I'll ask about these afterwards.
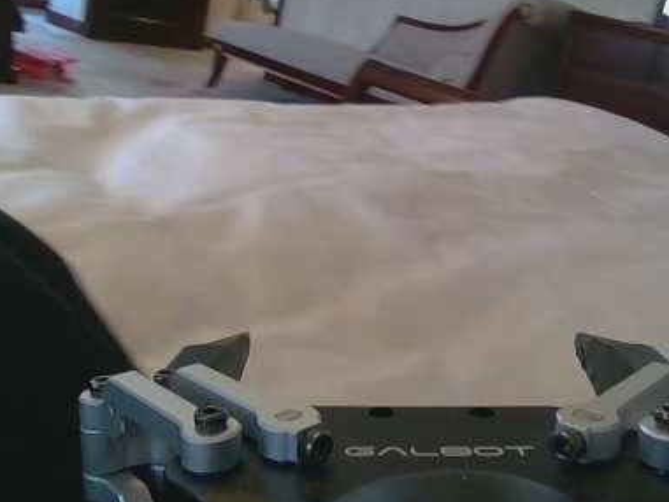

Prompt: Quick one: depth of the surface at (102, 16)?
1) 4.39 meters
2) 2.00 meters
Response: 1

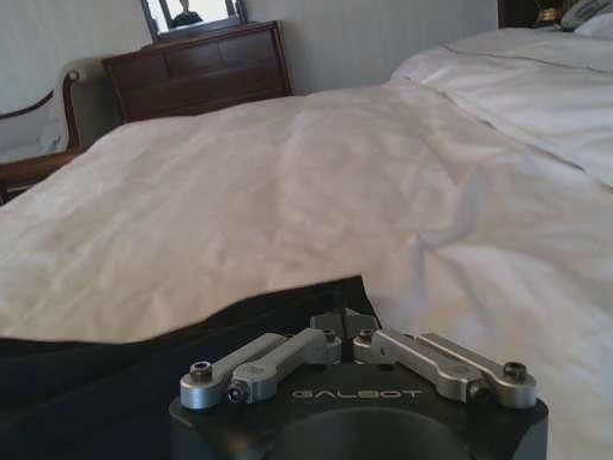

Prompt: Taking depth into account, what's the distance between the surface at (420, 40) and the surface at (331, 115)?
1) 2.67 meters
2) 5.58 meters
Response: 1

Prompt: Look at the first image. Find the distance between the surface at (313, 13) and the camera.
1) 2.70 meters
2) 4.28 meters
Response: 2

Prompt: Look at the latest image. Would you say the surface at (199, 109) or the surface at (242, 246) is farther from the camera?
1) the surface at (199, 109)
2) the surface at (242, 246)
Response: 1

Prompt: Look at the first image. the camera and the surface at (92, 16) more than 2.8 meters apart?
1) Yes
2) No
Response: 1

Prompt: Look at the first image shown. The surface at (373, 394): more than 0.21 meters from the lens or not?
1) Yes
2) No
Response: 1

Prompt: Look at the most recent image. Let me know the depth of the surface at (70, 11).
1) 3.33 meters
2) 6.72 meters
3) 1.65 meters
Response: 1

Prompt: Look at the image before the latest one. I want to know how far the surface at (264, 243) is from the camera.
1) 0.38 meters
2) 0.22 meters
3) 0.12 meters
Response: 1

